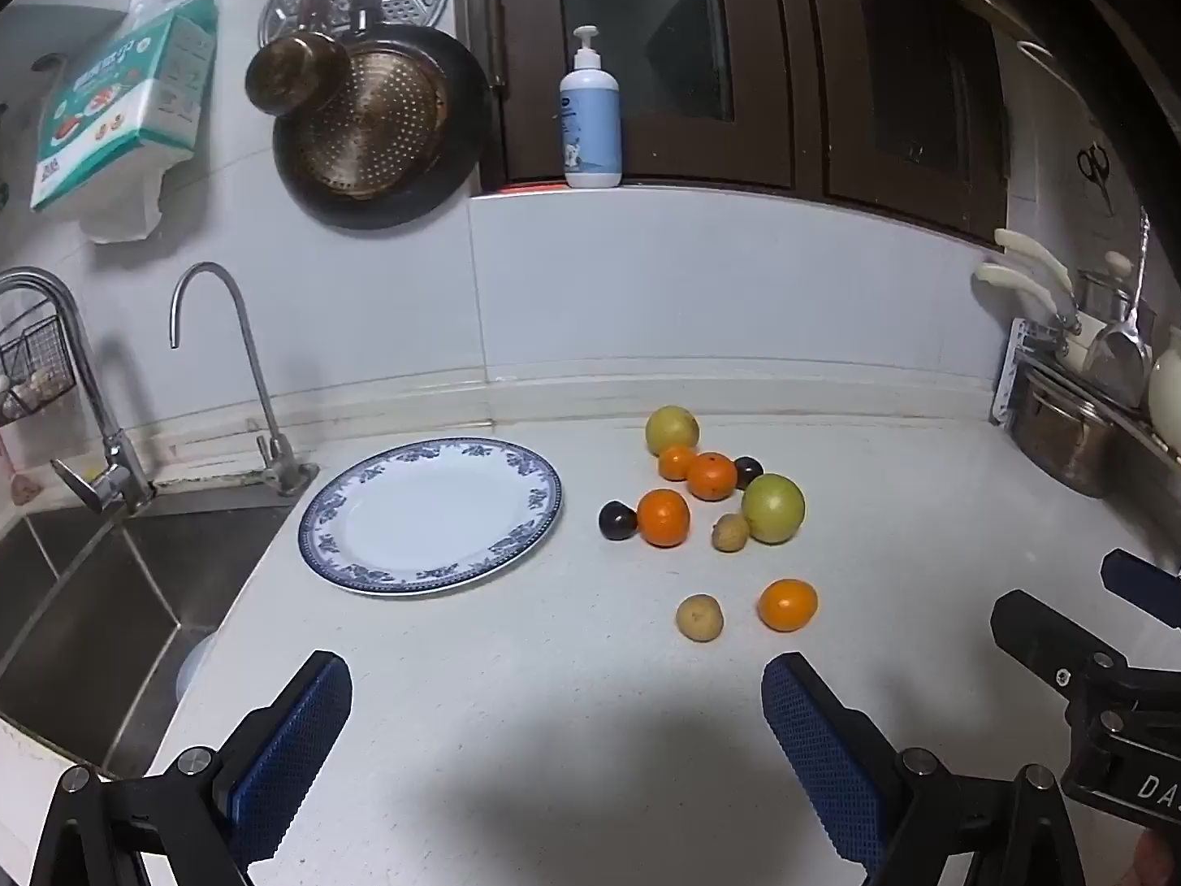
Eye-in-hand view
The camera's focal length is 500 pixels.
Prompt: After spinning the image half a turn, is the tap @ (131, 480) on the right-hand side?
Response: yes

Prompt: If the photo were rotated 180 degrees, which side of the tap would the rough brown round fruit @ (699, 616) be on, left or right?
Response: left

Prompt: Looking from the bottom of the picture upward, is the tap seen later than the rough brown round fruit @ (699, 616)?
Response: yes

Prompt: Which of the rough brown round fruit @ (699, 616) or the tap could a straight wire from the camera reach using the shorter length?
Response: the rough brown round fruit

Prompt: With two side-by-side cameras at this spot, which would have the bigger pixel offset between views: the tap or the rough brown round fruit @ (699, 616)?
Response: the rough brown round fruit

